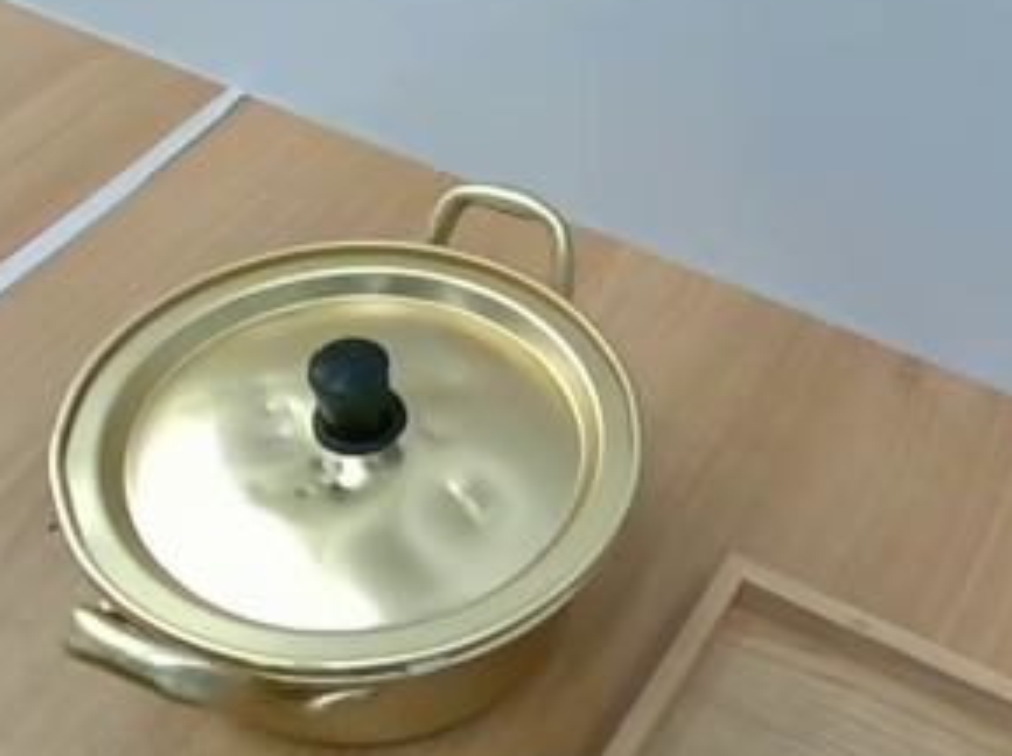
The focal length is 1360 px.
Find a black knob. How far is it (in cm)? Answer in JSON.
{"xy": [358, 407], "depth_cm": 38.1}
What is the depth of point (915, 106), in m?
0.474
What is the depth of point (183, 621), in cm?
34.6
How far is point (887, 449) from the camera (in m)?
0.514
